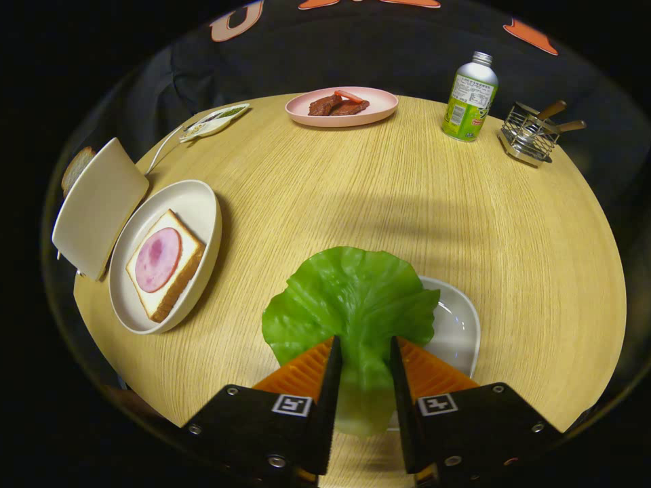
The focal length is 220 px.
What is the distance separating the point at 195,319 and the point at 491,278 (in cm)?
28.5

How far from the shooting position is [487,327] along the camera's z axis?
0.137 m

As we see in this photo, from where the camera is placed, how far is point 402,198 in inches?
8.38

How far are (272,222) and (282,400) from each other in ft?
0.616

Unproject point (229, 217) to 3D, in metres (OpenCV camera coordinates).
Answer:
(-0.112, -0.035, 0.239)

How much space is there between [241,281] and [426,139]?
0.308 meters

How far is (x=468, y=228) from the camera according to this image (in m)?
0.184

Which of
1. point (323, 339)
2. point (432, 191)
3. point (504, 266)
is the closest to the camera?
point (323, 339)

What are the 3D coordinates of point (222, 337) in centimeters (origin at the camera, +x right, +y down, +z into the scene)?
(-9.8, 9.3, 17.0)

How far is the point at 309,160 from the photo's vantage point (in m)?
0.265

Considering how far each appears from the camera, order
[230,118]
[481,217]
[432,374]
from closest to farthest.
[432,374] → [481,217] → [230,118]

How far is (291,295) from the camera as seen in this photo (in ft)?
0.494

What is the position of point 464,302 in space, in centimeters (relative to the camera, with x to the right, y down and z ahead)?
(10.3, 5.1, 13.8)

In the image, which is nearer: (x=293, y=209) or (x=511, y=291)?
(x=511, y=291)

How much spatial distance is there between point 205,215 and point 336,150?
0.615 ft

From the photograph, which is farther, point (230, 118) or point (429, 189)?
point (230, 118)

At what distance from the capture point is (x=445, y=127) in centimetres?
25.4

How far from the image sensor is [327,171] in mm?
249

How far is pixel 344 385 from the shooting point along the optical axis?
10.9cm

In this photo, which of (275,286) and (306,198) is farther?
(306,198)

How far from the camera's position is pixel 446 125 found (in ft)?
0.817

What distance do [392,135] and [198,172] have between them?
30.9 cm

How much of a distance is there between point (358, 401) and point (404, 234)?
161mm
